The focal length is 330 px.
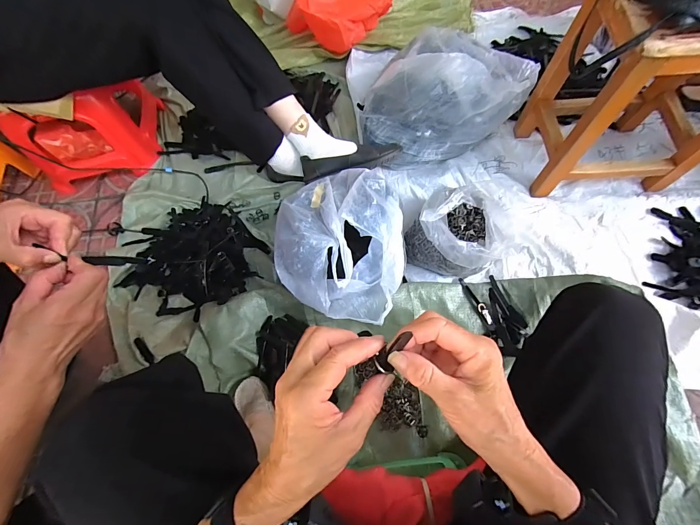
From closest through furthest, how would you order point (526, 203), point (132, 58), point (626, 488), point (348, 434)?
point (348, 434)
point (626, 488)
point (132, 58)
point (526, 203)

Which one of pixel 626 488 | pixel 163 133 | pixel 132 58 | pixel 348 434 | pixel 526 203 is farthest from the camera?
pixel 163 133

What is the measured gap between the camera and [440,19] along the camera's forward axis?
3.300 ft

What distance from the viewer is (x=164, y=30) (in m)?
0.585

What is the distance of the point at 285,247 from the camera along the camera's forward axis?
0.653m

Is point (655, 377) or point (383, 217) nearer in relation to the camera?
point (655, 377)

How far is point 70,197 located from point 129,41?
19.50 inches

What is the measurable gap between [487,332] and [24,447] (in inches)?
27.48

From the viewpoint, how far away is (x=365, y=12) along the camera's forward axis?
93.6 cm

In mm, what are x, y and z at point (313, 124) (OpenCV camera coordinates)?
(-85, -317, 747)

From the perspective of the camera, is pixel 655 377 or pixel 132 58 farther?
pixel 132 58

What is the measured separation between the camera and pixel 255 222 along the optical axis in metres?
0.839

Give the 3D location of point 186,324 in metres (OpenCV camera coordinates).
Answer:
(-0.355, 0.134, 0.708)

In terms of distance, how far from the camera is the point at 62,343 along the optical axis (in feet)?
1.107

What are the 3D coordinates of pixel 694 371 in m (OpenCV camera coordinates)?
(0.649, 0.205, 0.613)

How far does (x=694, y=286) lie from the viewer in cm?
68.5

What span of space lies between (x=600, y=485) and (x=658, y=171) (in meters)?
0.762

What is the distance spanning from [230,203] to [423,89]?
0.537 meters

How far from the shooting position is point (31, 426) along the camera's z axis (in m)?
0.320

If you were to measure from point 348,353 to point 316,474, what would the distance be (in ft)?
0.265

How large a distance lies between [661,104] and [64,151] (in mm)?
1400

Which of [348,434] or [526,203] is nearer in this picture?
[348,434]

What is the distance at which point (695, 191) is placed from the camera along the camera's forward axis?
78.8 centimetres
